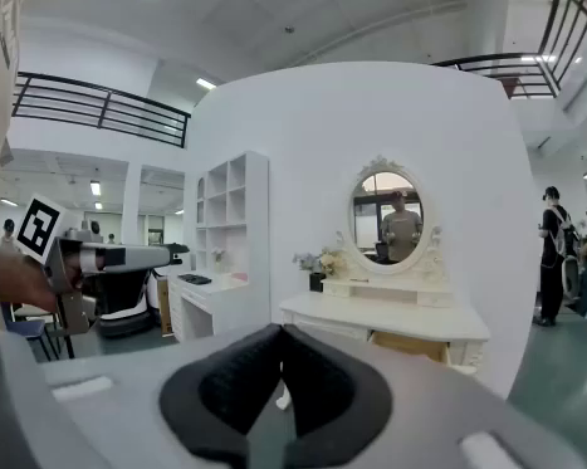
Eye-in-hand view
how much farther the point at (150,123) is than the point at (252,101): 0.8 metres
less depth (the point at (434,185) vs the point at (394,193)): the point at (434,185)
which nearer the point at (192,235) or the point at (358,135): the point at (358,135)
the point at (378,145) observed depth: 1.2 metres
